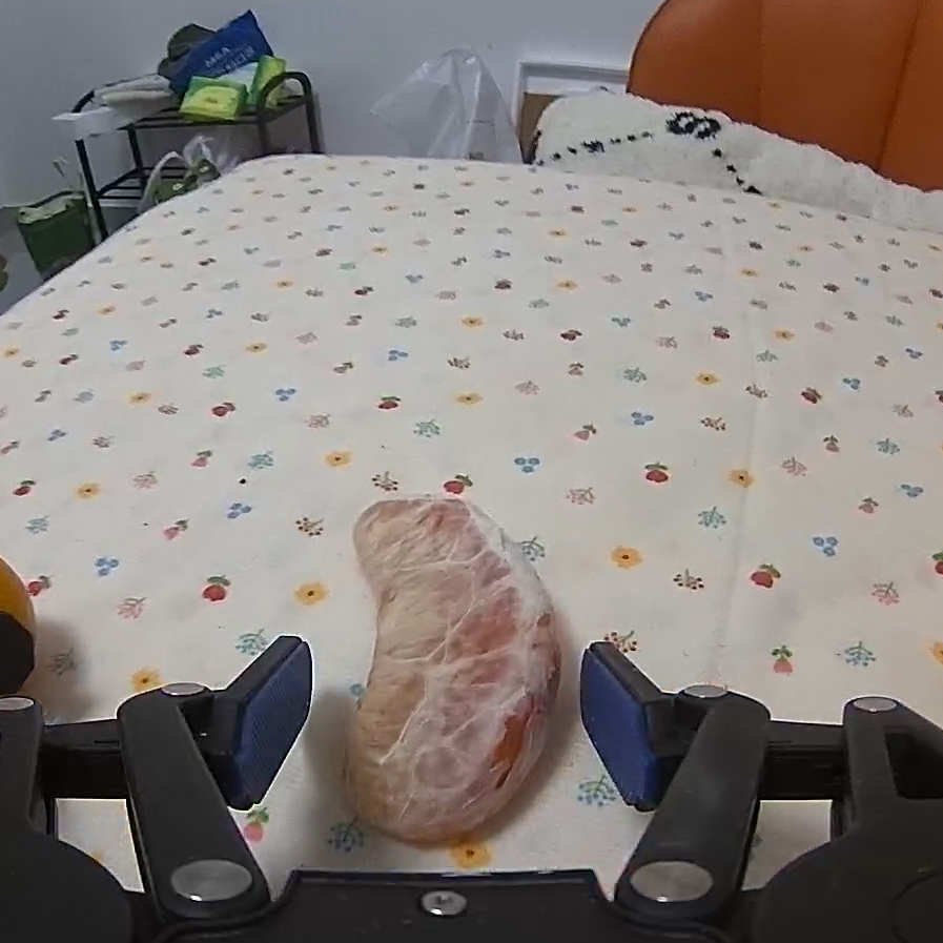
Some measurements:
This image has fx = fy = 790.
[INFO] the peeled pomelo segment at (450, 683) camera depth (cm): 13
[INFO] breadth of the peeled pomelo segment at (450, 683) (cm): 3
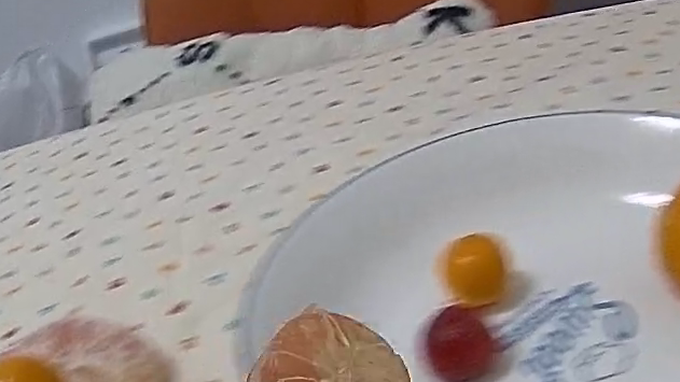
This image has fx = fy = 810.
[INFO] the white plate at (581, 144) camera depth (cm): 31
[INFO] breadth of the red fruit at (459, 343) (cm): 2
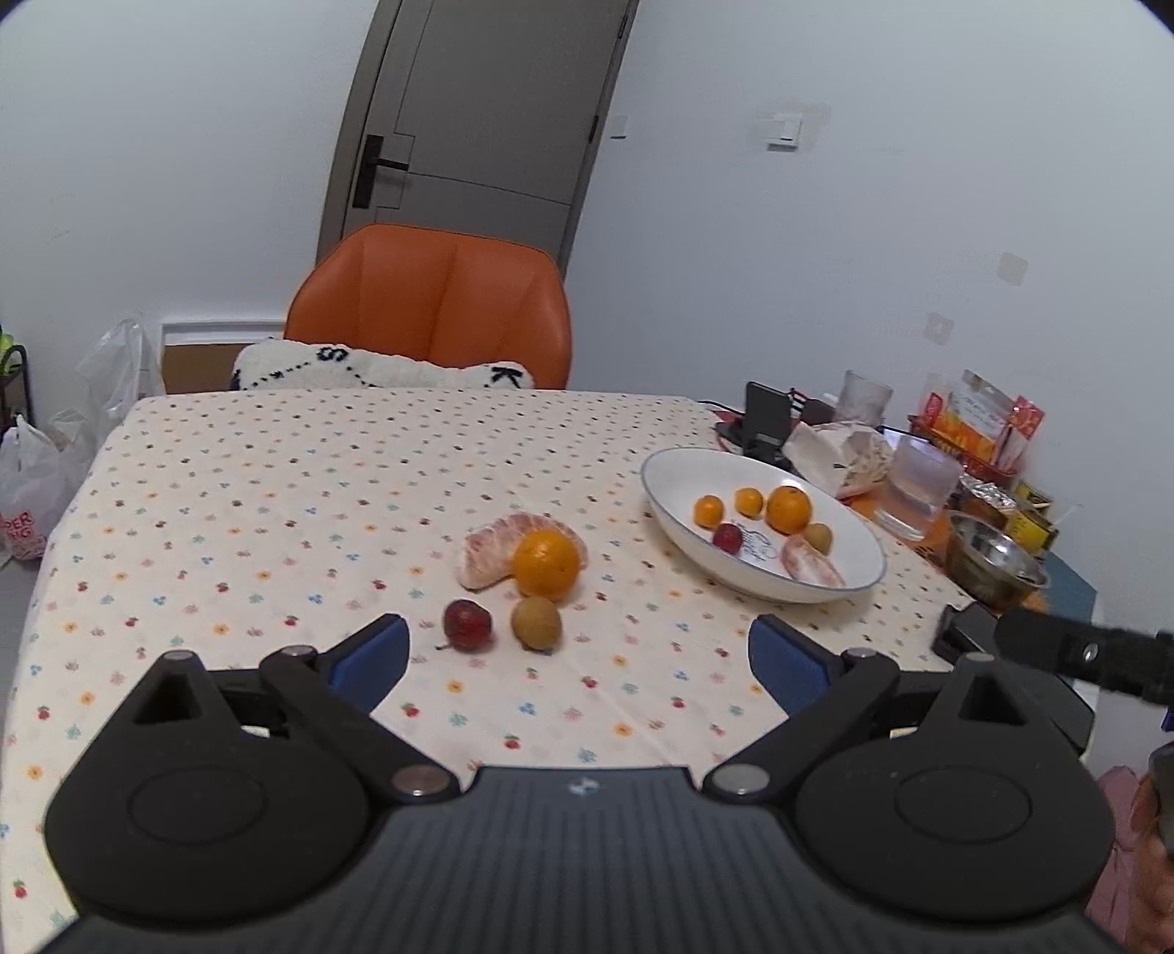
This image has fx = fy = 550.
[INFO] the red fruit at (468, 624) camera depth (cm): 25
